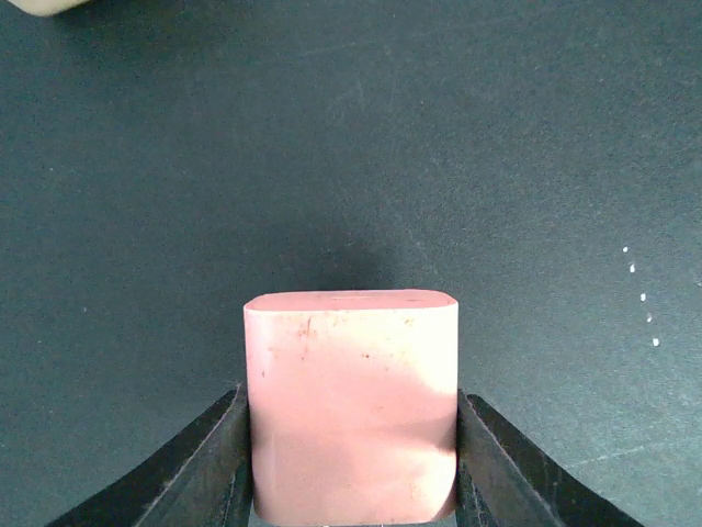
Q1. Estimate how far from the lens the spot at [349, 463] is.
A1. 7.9 cm.

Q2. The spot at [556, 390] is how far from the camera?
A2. 11.7 cm.

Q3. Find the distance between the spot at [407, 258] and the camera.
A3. 11.6 cm.

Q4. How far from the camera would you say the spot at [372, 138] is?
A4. 11.5 cm.

